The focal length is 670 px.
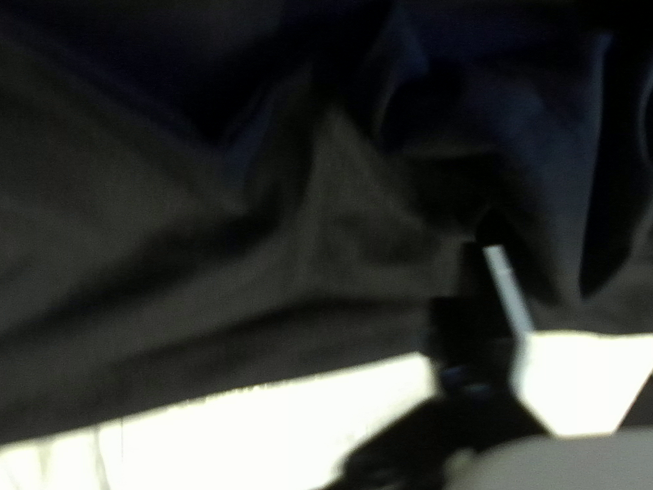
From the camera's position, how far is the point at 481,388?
0.343ft

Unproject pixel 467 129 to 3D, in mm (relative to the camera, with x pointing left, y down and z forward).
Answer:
(-30, -25, 145)

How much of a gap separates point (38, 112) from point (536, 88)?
10.4 centimetres

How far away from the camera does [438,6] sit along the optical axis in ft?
0.516

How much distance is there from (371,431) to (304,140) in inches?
5.78

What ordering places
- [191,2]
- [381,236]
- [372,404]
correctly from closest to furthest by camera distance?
[191,2], [381,236], [372,404]

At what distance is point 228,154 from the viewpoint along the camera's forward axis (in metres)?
0.143

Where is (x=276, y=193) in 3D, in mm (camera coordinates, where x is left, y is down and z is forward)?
(11, -12, 157)

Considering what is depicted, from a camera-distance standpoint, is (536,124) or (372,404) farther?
(372,404)

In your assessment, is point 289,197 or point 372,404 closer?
point 289,197

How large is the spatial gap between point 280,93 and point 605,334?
0.609 feet

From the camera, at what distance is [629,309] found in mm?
262

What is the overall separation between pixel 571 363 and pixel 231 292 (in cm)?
22.1

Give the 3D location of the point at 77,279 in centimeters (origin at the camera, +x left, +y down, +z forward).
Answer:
(5.3, 0.8, 14.5)

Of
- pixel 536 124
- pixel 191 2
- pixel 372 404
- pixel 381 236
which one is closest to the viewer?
pixel 191 2

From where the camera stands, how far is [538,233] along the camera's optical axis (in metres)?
0.158

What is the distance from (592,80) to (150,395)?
5.19 inches

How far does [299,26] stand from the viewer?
5.60 inches

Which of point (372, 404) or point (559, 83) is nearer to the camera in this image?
point (559, 83)

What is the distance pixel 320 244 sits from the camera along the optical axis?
0.171 metres

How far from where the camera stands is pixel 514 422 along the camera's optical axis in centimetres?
9.7

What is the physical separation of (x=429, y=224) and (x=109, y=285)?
0.081 m

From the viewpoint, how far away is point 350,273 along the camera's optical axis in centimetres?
18.1
